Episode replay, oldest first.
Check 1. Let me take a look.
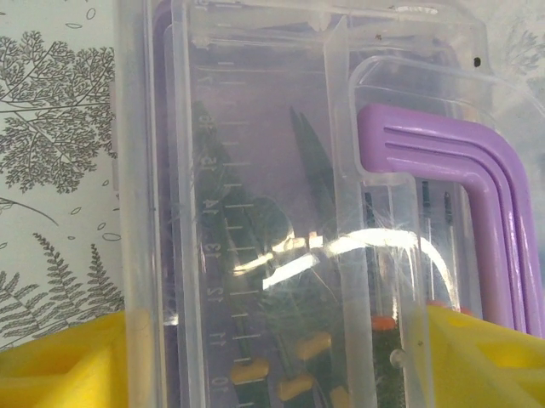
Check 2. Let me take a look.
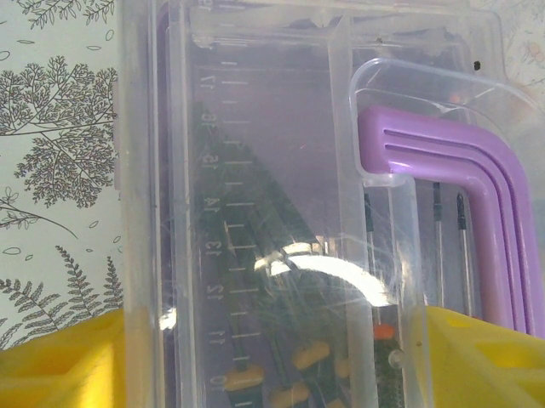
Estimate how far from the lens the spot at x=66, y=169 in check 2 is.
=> about 18.5 centimeters
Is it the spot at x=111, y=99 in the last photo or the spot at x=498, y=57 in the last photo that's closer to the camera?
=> the spot at x=111, y=99 in the last photo
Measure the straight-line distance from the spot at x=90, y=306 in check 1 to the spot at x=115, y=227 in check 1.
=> about 4.4 centimeters
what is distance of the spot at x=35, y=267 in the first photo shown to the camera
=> about 17.1 centimeters
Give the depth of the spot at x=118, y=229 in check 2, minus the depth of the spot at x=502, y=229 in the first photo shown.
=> 7.0 centimeters
